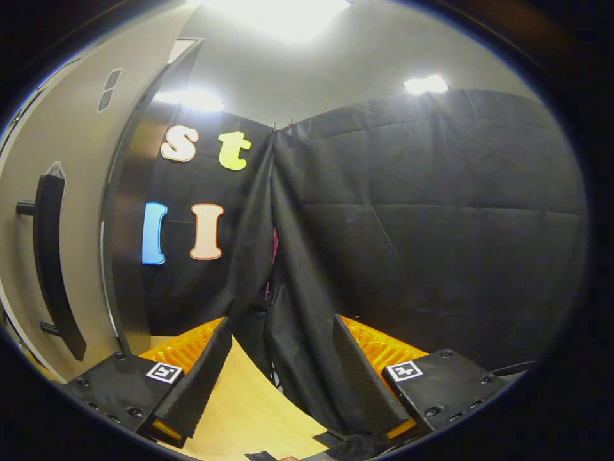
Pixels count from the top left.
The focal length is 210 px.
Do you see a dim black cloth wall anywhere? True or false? True
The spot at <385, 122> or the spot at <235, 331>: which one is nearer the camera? spot at <385, 122>
